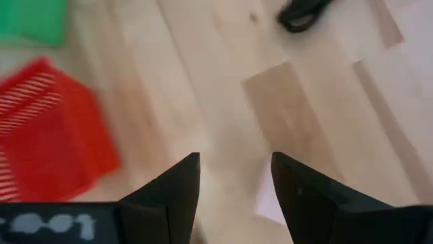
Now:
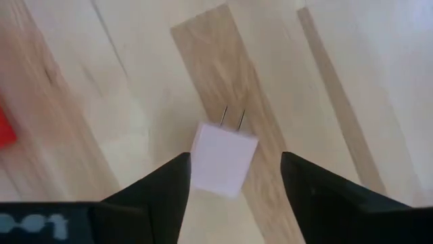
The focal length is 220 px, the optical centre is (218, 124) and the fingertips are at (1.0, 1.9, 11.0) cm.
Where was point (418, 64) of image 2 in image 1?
out of view
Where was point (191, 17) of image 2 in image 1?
[259, 72]
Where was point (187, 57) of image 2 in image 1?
[255, 105]
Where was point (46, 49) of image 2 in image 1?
[148, 102]
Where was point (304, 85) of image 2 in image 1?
[362, 128]
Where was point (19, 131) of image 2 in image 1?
[123, 161]
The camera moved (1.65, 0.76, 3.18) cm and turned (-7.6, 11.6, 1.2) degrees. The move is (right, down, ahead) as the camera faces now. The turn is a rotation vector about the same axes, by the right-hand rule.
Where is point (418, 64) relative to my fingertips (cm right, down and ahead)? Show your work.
In image 1: out of view, so can't triangulate
Depth by eye ≈ 17.2 cm
Right of the camera ≈ 15.9 cm
Down from the camera ≈ -4.7 cm
From the fingertips = (right, down, depth) − fingertips = (15.9, -4.7, 17.2) − (1.0, 1.9, 11.0) = (14.9, -6.6, 6.2) cm
Between the fingers? no
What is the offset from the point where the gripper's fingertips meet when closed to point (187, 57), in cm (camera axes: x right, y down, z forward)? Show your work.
In image 1: (255, 105)
Lens distortion: small
Without the rotation = (255, 105) rotated by (7.6, -11.6, -1.2) degrees = (210, 75)
Parallax in x = 210 − 187 = 23 px
Pixels from centre = 210 − 218 = -8 px
Depth = (focal length × move right − pixels from centre × move ahead) / parallax = (220 × 1.65 − (-8) × 3.18) / 23 = (363 − (-25.44)) / 23 = 388.44 / 23 = 16.9 cm
Right of the camera = (x − centre x) × depth / focal length = (187 − 218) × 16.9 / 220 = -2.4 cm
Down from the camera = (y − centre y) × depth / focal length = (57 − 124) × 16.9 / 220 = -5.1 cm
From the fingertips = (right, down, depth) − fingertips = (-2.4, -5.1, 16.9) − (1.0, 1.9, 11.0) = (-3.4, -7.0, 5.9) cm
Between the fingers? no
